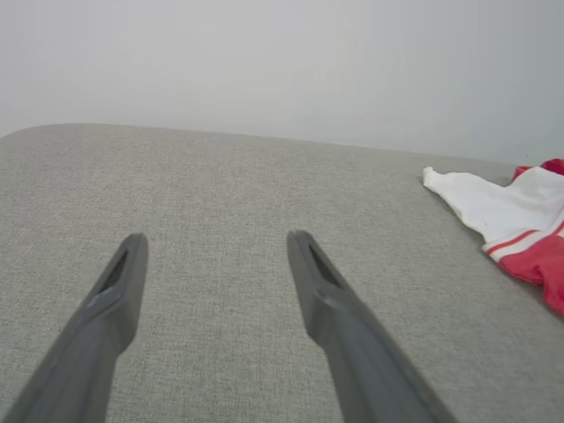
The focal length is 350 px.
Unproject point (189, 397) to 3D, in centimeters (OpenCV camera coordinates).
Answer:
(-4.9, 9.9, 18.7)

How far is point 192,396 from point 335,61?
50.3cm

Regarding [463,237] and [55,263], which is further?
[463,237]

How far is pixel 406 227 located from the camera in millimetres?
322

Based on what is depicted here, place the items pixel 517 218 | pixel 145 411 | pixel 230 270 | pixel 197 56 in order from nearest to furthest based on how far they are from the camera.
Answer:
pixel 145 411 < pixel 230 270 < pixel 517 218 < pixel 197 56

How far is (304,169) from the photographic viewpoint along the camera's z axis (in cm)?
38.4

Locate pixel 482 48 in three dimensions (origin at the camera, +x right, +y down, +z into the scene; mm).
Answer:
(296, -245, 560)

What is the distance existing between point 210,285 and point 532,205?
0.312m

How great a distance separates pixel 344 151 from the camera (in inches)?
17.47

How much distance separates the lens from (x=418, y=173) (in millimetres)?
413

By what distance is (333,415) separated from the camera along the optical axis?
7.66 inches

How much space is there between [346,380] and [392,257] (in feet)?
0.737

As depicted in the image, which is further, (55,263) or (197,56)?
(197,56)

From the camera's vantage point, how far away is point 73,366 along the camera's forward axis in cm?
5.9

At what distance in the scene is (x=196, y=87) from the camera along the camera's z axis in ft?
1.785

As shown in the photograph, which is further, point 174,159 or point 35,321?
point 174,159

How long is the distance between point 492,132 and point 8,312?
0.726 metres

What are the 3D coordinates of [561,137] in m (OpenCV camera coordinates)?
(0.478, -0.130, 0.673)

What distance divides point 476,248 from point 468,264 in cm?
2.7

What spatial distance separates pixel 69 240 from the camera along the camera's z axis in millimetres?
251

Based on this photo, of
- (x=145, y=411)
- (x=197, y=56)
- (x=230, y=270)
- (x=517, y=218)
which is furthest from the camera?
(x=197, y=56)

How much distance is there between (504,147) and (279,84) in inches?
16.43

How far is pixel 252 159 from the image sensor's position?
395 millimetres
